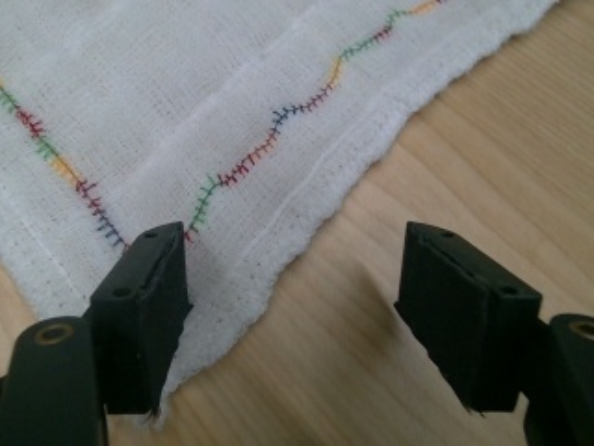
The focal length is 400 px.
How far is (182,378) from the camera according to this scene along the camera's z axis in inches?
3.91

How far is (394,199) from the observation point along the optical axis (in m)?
0.127

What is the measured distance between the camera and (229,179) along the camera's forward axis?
12.0 centimetres

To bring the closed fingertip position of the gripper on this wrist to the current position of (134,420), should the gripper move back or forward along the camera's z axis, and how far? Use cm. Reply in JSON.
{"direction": "back", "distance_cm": 1.9}

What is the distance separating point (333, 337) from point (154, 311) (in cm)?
5.6

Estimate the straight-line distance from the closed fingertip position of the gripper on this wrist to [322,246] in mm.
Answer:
10

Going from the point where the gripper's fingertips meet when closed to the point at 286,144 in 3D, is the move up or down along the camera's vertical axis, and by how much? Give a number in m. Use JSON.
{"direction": "up", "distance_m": 0.031}

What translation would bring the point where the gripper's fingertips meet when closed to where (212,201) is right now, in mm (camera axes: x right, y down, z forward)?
(-23, -13, 4)

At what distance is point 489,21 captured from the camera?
0.161 m

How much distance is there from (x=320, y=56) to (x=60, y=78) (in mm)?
87

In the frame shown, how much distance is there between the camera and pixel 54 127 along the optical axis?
0.117 m

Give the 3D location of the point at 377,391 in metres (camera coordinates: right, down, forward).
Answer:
(0.021, 0.044, 0.107)

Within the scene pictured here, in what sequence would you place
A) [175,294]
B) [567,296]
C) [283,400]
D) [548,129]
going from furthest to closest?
[548,129]
[567,296]
[283,400]
[175,294]

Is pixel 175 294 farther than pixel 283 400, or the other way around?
pixel 283 400

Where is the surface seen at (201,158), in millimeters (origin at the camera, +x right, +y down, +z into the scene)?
(-29, -20, 121)

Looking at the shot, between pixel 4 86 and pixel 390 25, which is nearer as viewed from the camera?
pixel 4 86

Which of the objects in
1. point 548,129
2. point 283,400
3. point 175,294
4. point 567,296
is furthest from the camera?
point 548,129

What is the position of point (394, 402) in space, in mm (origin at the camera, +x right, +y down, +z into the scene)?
(25, 46, 106)

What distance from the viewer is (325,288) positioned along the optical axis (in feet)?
0.374

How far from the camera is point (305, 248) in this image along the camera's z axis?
0.383ft

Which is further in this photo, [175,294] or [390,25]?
[390,25]

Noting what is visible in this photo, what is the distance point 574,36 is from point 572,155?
55mm

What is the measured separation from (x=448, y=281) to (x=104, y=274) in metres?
0.077

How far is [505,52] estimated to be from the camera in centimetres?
15.7

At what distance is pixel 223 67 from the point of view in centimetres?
13.4

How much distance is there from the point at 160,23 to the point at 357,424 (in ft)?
0.460
